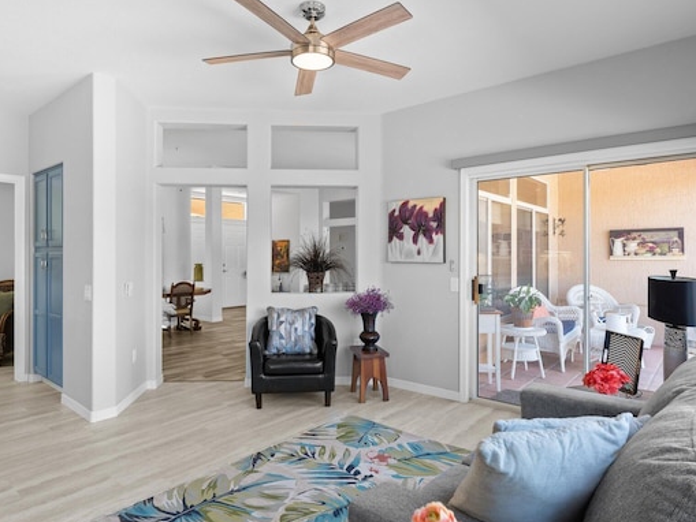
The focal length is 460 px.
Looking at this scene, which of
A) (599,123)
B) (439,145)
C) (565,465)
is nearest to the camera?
(565,465)

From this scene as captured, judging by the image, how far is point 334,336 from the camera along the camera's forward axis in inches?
164

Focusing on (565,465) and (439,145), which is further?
(439,145)

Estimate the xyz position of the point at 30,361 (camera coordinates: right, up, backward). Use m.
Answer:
(-3.37, -1.07, -4.81)

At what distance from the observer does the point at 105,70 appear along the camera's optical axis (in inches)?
143

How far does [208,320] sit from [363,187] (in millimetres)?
5596

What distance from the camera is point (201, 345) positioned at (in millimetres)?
6702

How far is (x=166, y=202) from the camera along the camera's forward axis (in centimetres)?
885

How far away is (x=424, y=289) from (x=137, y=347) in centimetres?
282

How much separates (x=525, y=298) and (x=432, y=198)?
1243 mm

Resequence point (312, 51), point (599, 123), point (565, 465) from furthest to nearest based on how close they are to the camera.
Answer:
point (599, 123) → point (312, 51) → point (565, 465)

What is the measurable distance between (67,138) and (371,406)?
3.65m

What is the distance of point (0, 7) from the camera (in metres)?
2.70

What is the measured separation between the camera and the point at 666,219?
3345 mm

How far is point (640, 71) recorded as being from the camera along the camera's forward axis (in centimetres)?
333

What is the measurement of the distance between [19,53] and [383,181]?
3244 millimetres

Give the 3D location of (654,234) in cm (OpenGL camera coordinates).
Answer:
(222, 19, -340)

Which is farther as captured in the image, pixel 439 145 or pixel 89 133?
pixel 439 145

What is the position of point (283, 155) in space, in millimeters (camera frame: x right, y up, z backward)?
(-771, 1267, -5454)

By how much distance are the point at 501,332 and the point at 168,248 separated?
696cm

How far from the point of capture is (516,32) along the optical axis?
3.07 m

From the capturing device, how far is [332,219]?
5.97 meters
